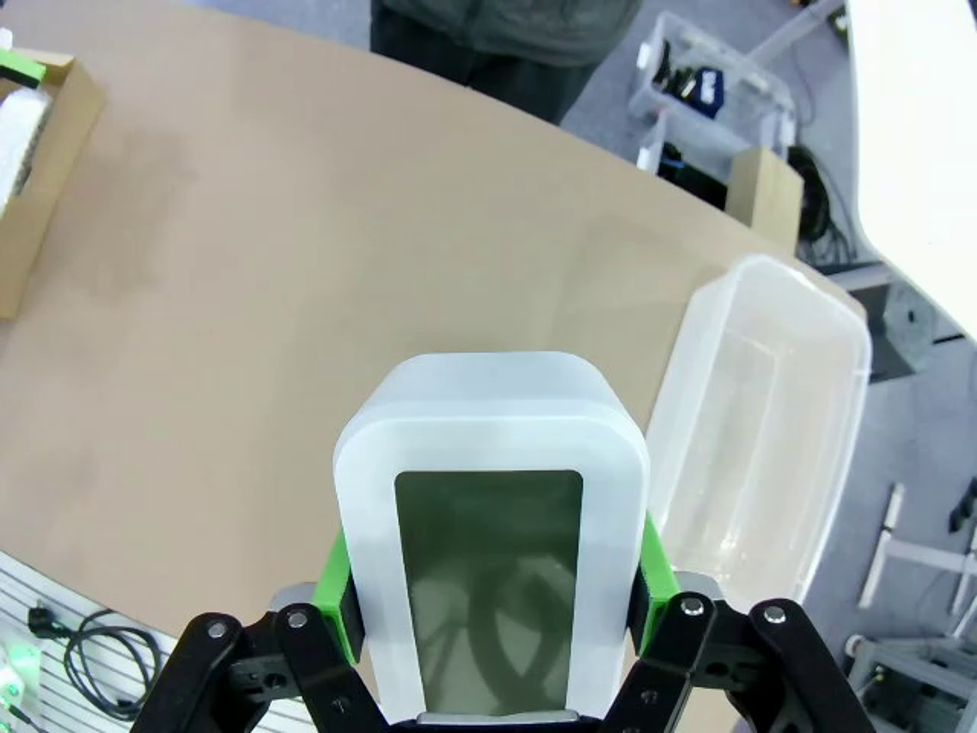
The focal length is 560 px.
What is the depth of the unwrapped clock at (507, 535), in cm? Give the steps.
Physical span ≈ 6.1 cm
Edges: (347, 539), (641, 532)
Apparent span = √((641 − 347)² + (539 − 532)²) = 294 px
Depth = focal length × physical span ÷ apparent span = 560 × 6.1 ÷ 294 = 11.6 cm
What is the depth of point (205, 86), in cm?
43.9
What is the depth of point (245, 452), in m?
0.452
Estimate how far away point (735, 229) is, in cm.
56.4
